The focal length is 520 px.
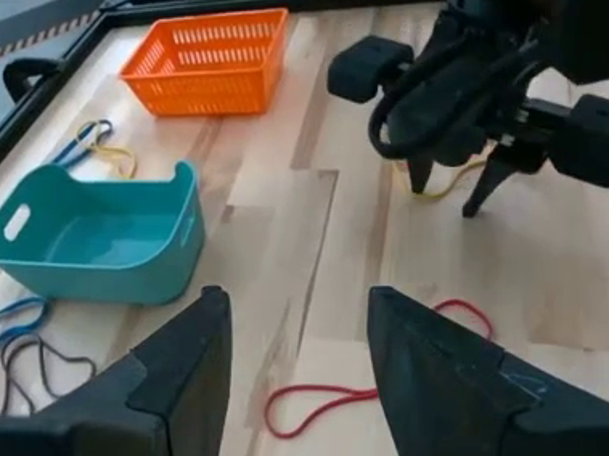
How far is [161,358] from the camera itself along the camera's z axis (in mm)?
72

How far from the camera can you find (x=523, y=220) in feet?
1.229

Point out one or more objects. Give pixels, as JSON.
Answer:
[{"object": "red band", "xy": [333, 402]}]

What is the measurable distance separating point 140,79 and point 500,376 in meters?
0.480

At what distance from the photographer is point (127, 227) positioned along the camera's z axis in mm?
420

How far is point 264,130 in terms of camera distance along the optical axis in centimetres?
48.7

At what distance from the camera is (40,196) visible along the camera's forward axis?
0.406 metres

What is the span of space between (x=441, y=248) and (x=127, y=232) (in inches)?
9.57

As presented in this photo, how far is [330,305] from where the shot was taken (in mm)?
350

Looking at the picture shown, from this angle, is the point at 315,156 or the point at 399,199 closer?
the point at 399,199

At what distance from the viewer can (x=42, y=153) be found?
519mm

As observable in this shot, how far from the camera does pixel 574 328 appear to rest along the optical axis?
12.51 inches

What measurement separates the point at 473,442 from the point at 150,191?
0.373m

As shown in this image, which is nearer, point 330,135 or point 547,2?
point 547,2

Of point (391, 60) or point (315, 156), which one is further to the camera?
point (315, 156)

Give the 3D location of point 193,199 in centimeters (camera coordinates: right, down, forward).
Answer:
(-7.9, -2.0, 36.3)

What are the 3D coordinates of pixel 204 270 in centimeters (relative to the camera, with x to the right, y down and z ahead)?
(-7.5, 3.2, 38.5)

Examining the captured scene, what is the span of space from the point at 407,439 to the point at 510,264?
289 millimetres
